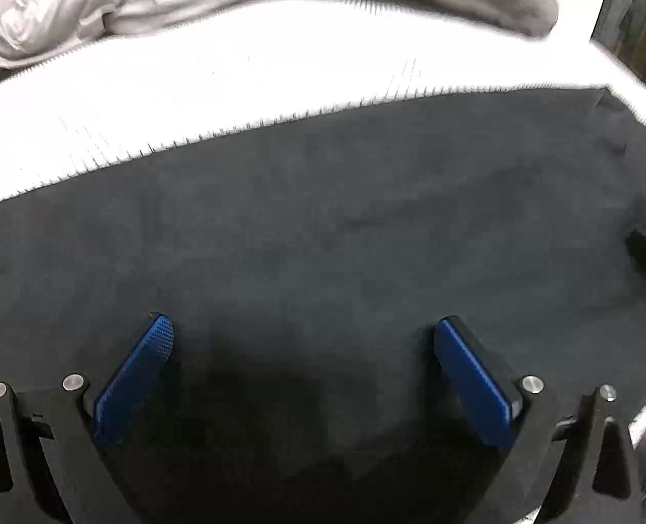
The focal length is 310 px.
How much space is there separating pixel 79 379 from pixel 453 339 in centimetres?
12.3

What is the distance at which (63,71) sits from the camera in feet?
0.946

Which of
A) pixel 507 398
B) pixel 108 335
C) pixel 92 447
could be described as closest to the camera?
pixel 92 447

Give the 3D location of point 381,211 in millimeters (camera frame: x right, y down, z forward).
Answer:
(32, -27, 167)

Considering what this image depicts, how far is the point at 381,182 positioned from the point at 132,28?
51.6 centimetres

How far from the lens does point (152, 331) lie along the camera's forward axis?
0.101m

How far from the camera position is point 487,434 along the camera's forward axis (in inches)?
2.77

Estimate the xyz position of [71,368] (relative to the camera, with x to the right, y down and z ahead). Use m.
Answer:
(-0.120, 0.057, 0.110)

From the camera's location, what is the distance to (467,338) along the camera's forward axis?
0.333 feet

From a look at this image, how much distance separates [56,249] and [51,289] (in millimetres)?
29

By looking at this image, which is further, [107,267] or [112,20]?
[112,20]

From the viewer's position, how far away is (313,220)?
16.2 centimetres

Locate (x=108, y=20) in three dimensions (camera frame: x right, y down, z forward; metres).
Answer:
(-0.365, -0.405, 0.315)

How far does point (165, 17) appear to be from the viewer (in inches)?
13.49

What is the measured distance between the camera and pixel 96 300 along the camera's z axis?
0.131 meters

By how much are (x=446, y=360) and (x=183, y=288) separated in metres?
0.120

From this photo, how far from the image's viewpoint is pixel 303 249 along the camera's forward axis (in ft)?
0.500

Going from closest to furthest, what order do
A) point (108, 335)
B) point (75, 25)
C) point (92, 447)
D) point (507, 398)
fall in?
point (92, 447) < point (507, 398) < point (108, 335) < point (75, 25)

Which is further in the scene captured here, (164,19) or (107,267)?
(164,19)

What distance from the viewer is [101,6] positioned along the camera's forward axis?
28.9 centimetres

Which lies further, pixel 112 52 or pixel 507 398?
pixel 112 52

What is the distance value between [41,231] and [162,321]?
5.48 inches
